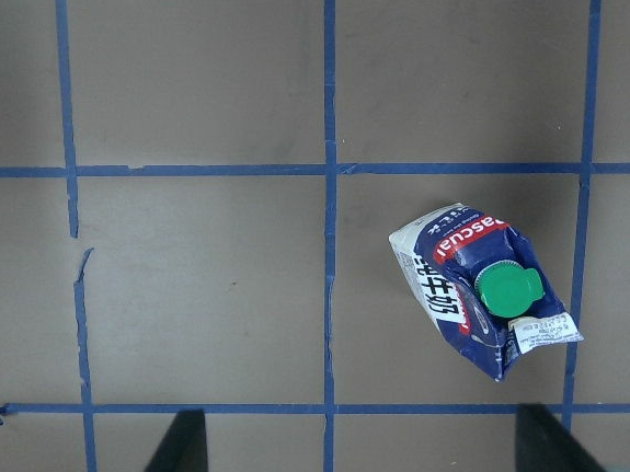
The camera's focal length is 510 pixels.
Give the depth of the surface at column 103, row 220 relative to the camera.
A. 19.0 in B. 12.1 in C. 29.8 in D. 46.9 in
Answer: A
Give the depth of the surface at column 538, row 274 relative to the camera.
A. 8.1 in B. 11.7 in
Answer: B
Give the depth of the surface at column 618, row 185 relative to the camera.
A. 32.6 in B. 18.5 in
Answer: B
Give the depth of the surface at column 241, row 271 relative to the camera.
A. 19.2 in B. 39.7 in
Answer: A
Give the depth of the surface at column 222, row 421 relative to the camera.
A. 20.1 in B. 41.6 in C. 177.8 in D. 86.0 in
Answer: A
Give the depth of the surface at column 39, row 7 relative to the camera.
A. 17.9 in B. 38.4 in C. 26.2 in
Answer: A
